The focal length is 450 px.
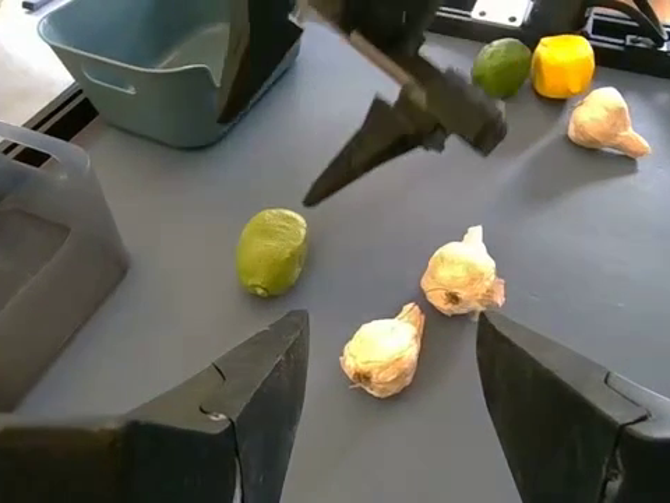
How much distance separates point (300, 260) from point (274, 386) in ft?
0.642

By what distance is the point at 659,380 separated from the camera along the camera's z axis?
24.4 centimetres

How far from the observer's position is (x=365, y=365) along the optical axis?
0.738 ft

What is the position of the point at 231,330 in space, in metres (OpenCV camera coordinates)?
(-0.062, 0.047, 0.269)

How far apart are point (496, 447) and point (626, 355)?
9.8 cm

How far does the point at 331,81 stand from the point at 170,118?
0.155 m

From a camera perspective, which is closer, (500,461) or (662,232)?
(500,461)

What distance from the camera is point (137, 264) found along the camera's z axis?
0.298 meters

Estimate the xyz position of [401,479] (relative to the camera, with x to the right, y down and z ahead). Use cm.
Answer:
(3.3, 11.2, 21.9)

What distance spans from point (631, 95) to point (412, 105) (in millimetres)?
312

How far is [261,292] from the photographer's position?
0.268m

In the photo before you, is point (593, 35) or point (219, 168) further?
point (593, 35)

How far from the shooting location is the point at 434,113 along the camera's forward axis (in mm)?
191

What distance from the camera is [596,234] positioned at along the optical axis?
12.08 inches

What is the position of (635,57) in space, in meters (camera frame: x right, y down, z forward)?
(0.280, -0.180, 0.413)

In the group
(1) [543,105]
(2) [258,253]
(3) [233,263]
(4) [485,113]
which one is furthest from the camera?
(1) [543,105]

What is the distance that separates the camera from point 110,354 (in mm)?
261

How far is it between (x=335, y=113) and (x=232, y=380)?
0.345 m

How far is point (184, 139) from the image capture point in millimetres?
347

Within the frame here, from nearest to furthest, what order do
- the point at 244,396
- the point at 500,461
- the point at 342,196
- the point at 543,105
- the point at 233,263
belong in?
1. the point at 244,396
2. the point at 500,461
3. the point at 233,263
4. the point at 342,196
5. the point at 543,105

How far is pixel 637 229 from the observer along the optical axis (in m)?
0.308

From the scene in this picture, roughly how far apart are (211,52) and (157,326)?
0.946ft

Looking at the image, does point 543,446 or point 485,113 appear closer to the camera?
point 543,446
